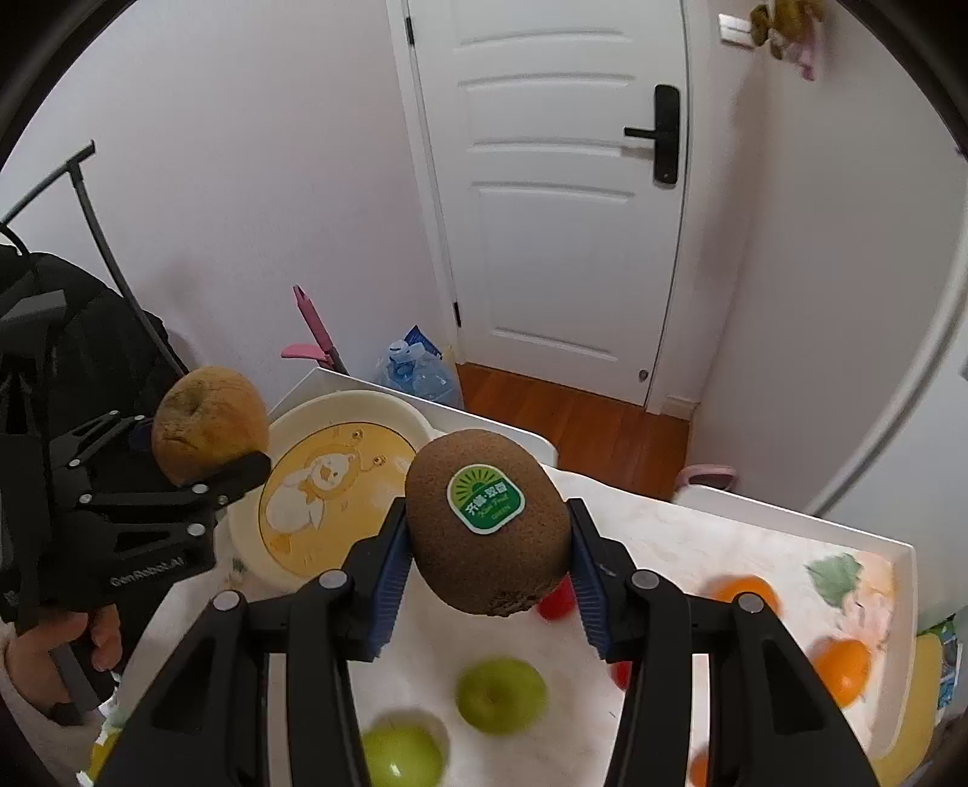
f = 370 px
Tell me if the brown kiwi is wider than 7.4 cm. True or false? false
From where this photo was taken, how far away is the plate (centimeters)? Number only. 31
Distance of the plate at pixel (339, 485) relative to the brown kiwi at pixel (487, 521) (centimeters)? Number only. 25
